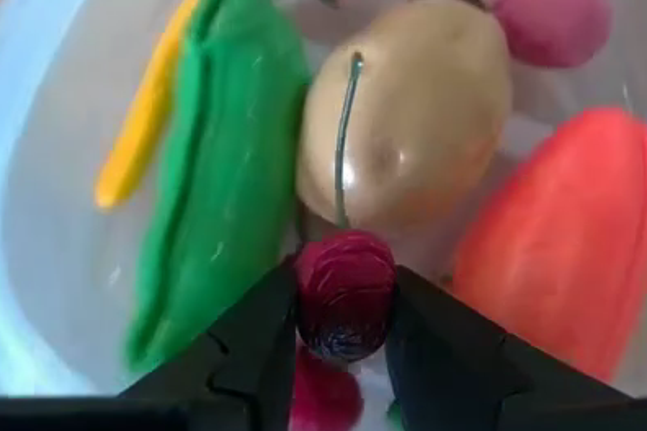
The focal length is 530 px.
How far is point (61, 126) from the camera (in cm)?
15.9
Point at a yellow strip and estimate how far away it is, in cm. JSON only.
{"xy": [123, 170], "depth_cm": 13.8}
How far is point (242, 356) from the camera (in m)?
0.068
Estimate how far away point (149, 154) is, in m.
0.139
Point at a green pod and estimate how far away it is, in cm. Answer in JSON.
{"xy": [224, 206], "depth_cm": 11.6}
